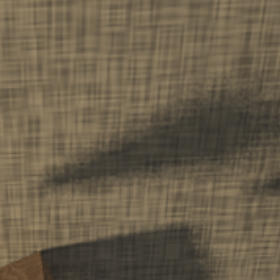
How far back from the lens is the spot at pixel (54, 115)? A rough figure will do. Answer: ~6 inches.
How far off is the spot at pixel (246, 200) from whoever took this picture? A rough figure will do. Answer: ~7 inches.
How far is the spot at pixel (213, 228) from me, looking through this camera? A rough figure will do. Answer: ~7 inches.
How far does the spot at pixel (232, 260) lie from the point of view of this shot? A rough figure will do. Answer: ~8 inches.
